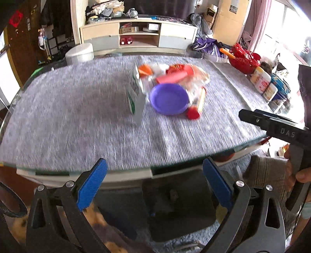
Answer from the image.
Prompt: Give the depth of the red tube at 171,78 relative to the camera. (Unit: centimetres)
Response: about 25.2 cm

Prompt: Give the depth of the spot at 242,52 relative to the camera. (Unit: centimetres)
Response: about 43.3 cm

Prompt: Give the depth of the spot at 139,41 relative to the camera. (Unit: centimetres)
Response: about 134.5 cm

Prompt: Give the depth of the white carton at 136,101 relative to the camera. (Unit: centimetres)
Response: about 18.9 cm

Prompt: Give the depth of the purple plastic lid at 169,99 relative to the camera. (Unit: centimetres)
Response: about 24.7 cm

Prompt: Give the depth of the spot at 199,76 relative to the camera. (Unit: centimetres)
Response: about 25.3 cm

